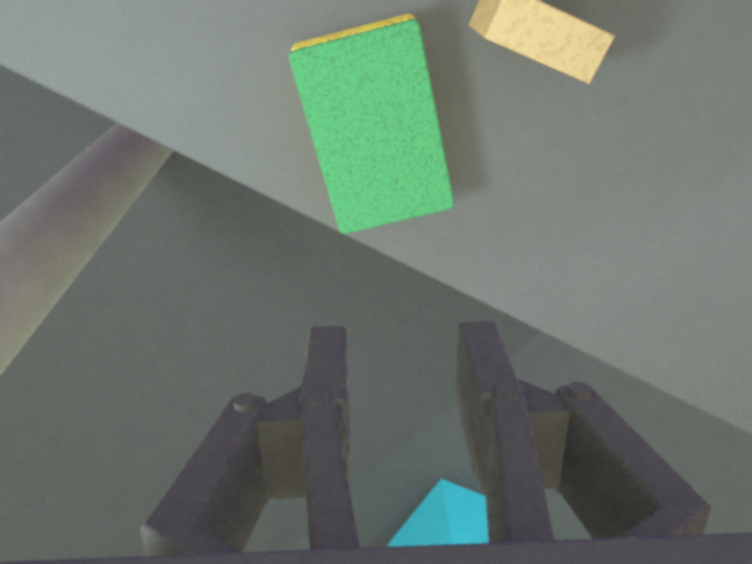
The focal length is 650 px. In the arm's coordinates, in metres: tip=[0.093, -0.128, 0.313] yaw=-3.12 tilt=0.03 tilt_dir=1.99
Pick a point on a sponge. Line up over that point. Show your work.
Sponge: at (374, 122)
Where the gripper would land: (370, 125)
Error right in the picture ~ 0.003 m
Error up in the picture ~ 0.001 m
Picture right, in the arm's axes = (cos(yaw), sin(yaw)) = (cos(-3.12), sin(-3.12)) = (-1.000, -0.022)
Picture up, in the arm's axes = (-sin(yaw), cos(yaw)) = (0.022, -1.000)
Move = error right * picture right + error up * picture up = 0.003 * (-1.000, -0.022) + 0.001 * (0.022, -1.000) = (-0.003, -0.001) m
Goal = tip + move = (0.093, -0.128) + (-0.003, -0.001) = (0.090, -0.129) m
Distance to move = sqrt((-0.003)**2 + (-0.001)**2) = 0.003 m
Lined up before moving (within 0.02 m)? 0.003 < 0.02, so yes
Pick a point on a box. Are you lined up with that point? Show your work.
Box: at (543, 34)
Where the gripper would land: (370, 125)
Error right in the picture ~ 0.090 m
Error up in the picture ~ 0.050 m
Picture right, in the arm's axes = (cos(yaw), sin(yaw)) = (cos(-3.12), sin(-3.12)) = (-1.000, -0.022)
Picture up, in the arm's axes = (-sin(yaw), cos(yaw)) = (0.022, -1.000)
Move = error right * picture right + error up * picture up = 0.090 * (-1.000, -0.022) + 0.050 * (0.022, -1.000) = (-0.089, -0.052) m
Goal = tip + move = (0.093, -0.128) + (-0.089, -0.052) = (0.004, -0.180) m
Distance to move = sqrt((-0.089)**2 + (-0.052)**2) = 0.103 m
Lined up (within 0.02 m)? 0.103 >= 0.02, so no
